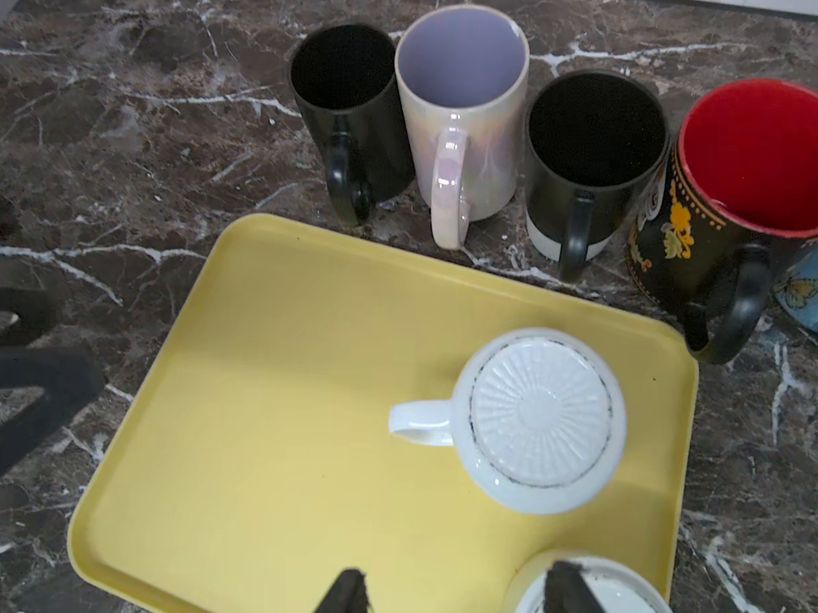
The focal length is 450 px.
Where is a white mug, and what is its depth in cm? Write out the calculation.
Pixel: (465, 49)
Endpoints: (408, 136), (522, 113)
Size in pixels = √((522 − 408)² + (136 − 113)²) = 116 px
Real size ≈ 7.8 cm
Depth = focal length × real size / size in pixels = 450 × 7.8 / 116 = 30.3 cm
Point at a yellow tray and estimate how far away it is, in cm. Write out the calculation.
Pixel: (258, 487)
Endpoints: (158, 356), (669, 584)
Size in pixels = √((669 − 158)² + (584 − 356)²) = 560 px
Real size ≈ 38.3 cm
Depth = focal length × real size / size in pixels = 450 × 38.3 / 560 = 30.8 cm
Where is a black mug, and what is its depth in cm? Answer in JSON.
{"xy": [343, 60], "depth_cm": 34.6}
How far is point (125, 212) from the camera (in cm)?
40.3
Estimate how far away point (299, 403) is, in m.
0.333
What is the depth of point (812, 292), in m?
0.303
